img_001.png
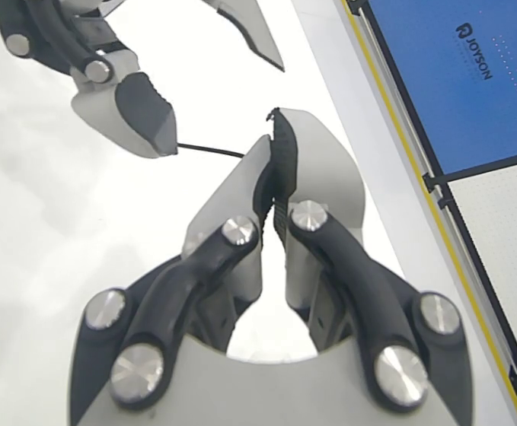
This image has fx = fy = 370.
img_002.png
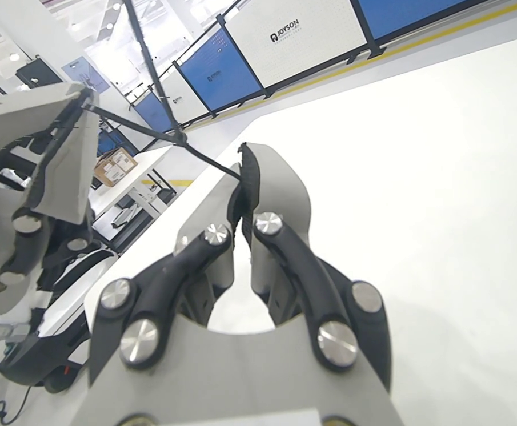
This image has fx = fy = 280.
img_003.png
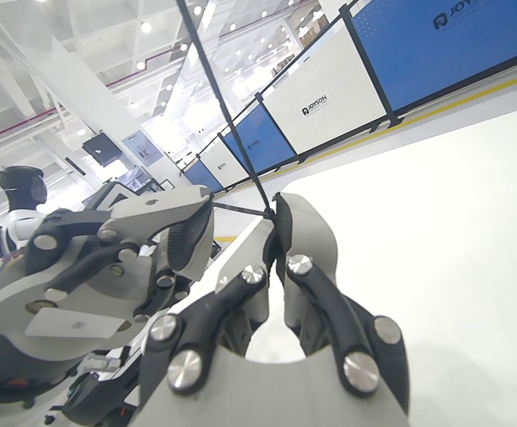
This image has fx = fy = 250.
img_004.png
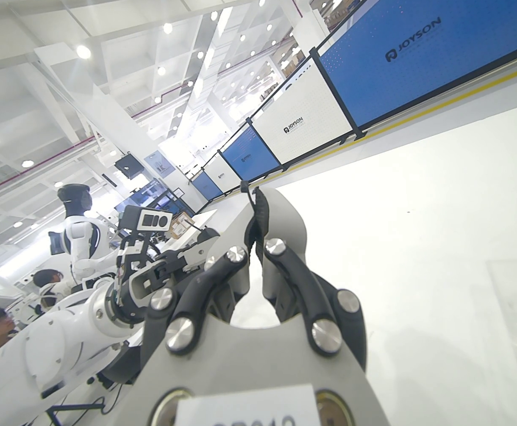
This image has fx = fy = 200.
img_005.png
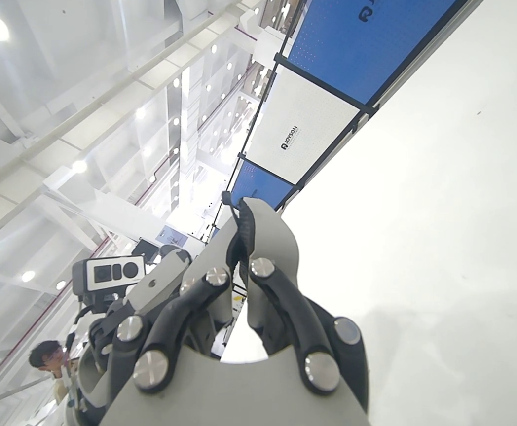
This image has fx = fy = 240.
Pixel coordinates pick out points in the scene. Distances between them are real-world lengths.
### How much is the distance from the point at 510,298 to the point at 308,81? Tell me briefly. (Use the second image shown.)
2.66 metres

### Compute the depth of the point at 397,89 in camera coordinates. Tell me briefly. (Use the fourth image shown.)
It's about 1.74 metres away.

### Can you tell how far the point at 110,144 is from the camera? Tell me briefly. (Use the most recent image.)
5.65 metres, roughly.

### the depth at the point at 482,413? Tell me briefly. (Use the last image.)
0.11 metres, roughly.

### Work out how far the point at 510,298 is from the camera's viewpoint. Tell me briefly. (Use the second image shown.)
It's about 0.17 metres away.

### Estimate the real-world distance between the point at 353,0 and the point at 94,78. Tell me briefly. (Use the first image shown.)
Roughly 2.55 metres.

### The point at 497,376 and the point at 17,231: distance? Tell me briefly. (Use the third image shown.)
The distance is about 1.64 metres.

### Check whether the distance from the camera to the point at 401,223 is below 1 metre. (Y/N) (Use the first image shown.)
N

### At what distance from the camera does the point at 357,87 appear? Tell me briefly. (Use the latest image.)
Looks like 2.12 metres.

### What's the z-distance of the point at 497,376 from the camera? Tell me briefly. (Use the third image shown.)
Maybe 0.13 metres.

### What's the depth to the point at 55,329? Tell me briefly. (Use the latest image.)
5.88 metres, roughly.

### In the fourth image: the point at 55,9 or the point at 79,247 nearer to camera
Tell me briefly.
The point at 79,247 is nearer the lens.

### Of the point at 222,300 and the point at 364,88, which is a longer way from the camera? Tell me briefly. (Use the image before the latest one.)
The more distant is the point at 364,88.

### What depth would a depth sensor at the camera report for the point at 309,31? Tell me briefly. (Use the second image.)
Its depth is about 2.10 metres.

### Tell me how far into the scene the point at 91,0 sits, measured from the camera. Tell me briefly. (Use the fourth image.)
Looks like 3.67 metres.

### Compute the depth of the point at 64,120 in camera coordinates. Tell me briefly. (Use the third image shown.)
It's roughly 6.06 metres from the lens.

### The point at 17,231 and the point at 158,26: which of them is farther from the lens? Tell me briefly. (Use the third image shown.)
That would be the point at 158,26.

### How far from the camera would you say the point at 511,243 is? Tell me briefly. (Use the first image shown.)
Somewhere near 1.89 metres.

